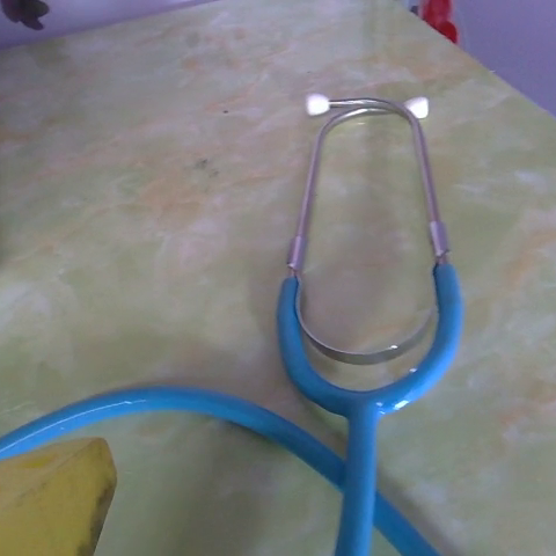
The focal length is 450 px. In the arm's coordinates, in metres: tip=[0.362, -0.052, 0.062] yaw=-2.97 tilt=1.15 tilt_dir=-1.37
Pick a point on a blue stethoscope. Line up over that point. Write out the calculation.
Blue stethoscope: at (360, 446)
Where the gripper would land: (347, 504)
Error right in the picture: about 0.004 m
Error up in the picture: about 0.016 m
Picture right, in the arm's axes = (cos(yaw), sin(yaw)) = (cos(-2.97), sin(-2.97)) = (-0.985, -0.171)
Picture up, in the arm's axes = (-sin(yaw), cos(yaw)) = (0.171, -0.985)
Move = error right * picture right + error up * picture up = 0.004 * (-0.985, -0.171) + 0.016 * (0.171, -0.985) = (-0.001, -0.016) m
Target = tip + move = (0.362, -0.052) + (-0.001, -0.016) = (0.361, -0.068) m
Length of the move = sqrt((-0.001)^2 + (-0.016)^2) = 0.016 m
Lined up to begin with (within 0.02 m)? 0.016 < 0.02, so yes
